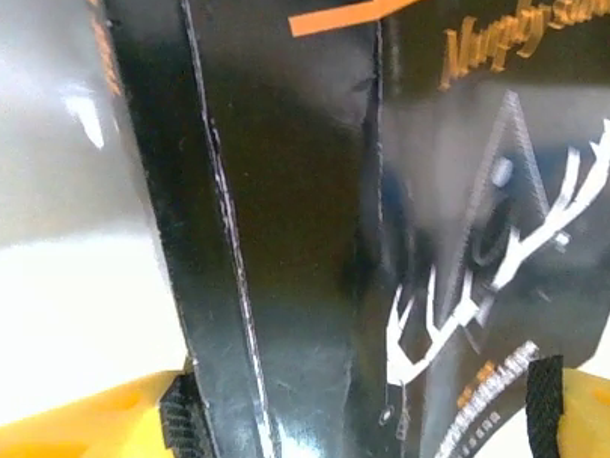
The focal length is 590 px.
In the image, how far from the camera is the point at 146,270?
12.2 centimetres

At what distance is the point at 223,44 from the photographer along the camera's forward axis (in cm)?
6.6

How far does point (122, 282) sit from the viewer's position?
0.399ft

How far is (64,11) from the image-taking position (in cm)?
8.9

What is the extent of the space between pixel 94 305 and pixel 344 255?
57mm

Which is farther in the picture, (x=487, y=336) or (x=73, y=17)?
(x=487, y=336)

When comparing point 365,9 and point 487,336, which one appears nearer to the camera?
point 365,9

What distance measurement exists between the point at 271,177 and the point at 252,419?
0.135 feet

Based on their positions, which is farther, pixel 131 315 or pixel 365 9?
pixel 131 315

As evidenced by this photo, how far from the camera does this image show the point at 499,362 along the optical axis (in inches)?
5.80

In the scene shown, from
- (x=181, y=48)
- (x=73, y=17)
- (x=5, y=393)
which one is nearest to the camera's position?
(x=181, y=48)

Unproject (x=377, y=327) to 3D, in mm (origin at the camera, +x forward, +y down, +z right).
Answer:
(104, 17, 13)

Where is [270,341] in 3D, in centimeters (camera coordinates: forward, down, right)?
(9.0, 1.6, -0.5)

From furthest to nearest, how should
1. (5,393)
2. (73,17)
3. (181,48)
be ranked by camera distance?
(5,393), (73,17), (181,48)

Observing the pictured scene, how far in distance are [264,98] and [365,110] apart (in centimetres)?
1.7

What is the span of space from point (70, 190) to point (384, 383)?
0.066m

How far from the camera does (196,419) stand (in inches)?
3.67

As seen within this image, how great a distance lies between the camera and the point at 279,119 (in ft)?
0.243

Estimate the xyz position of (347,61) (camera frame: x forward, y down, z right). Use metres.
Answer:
(0.076, -0.022, 0.006)

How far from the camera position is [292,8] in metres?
0.068

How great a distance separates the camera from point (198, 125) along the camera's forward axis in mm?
69
